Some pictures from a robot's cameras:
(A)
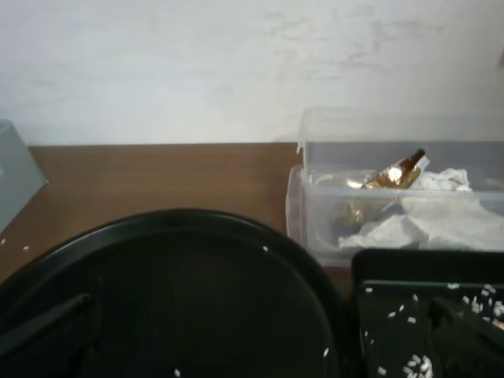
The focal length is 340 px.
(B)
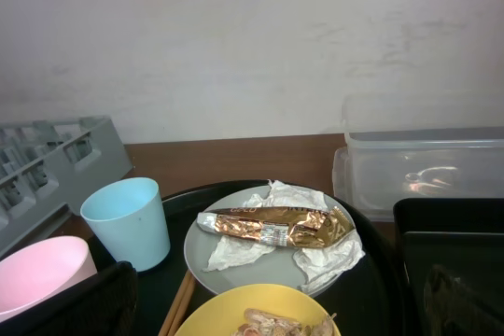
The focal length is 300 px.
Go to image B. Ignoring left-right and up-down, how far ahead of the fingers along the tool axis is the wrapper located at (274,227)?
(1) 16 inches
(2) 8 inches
2
